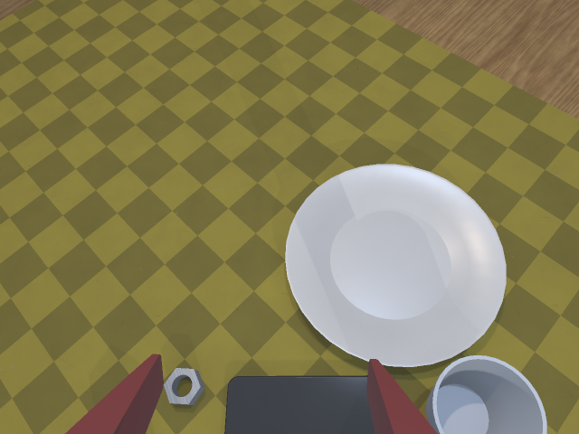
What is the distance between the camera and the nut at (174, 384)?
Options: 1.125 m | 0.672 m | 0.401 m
0.401 m
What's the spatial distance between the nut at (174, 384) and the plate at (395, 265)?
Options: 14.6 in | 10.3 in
10.3 in
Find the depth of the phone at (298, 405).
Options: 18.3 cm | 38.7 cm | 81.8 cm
38.7 cm
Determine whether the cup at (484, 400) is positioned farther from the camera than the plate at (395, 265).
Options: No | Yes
No
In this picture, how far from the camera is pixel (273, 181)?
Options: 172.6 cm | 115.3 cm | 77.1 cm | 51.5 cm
51.5 cm
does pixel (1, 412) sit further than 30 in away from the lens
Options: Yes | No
No
